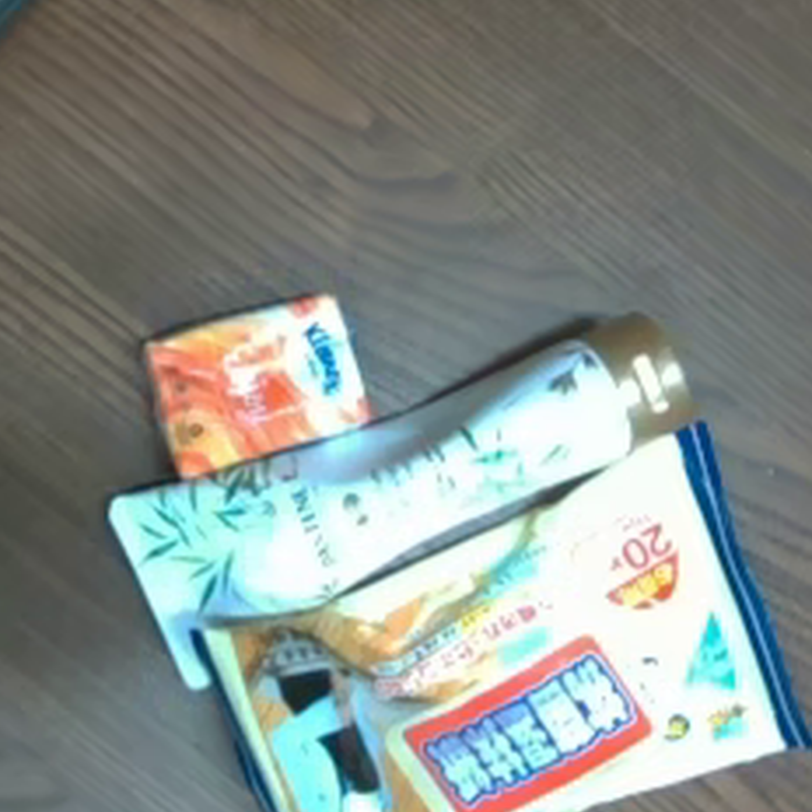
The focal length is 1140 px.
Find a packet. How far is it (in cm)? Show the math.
Pixel: (544, 673)
Edge pixels: (264, 804), (753, 596)
Size in the image = √((753 - 264)² + (804 - 596)²) = 531 px
Real size ≈ 20.0 cm
Depth = focal length · real size / size in the image = 1140 · 20.0 / 531 = 42.9 cm
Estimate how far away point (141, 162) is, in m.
0.44
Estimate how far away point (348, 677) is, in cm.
40.2
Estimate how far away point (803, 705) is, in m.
0.46
